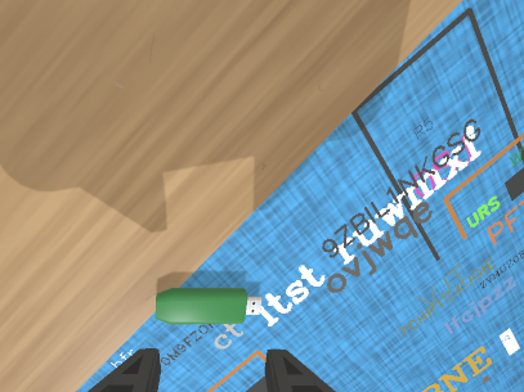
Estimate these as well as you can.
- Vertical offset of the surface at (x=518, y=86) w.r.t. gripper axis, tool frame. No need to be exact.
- Looks like 69 millimeters up.
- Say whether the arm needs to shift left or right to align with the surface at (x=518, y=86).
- My answer: right.
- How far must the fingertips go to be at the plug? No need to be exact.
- I estimate 30 millimeters.
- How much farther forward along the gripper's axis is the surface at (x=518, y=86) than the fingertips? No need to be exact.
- Approx. 75 millimeters.
